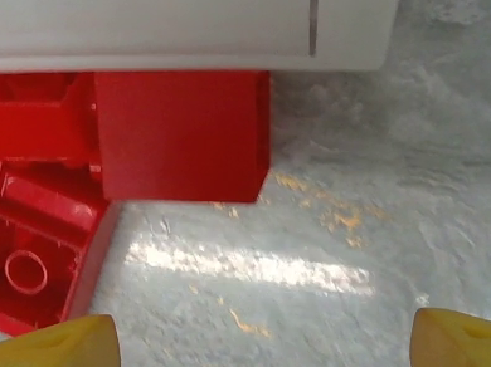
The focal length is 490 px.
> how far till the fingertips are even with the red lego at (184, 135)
Approx. 3.5 cm.
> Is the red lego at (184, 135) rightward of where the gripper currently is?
No.
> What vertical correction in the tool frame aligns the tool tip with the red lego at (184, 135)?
Up by 2.7 cm.
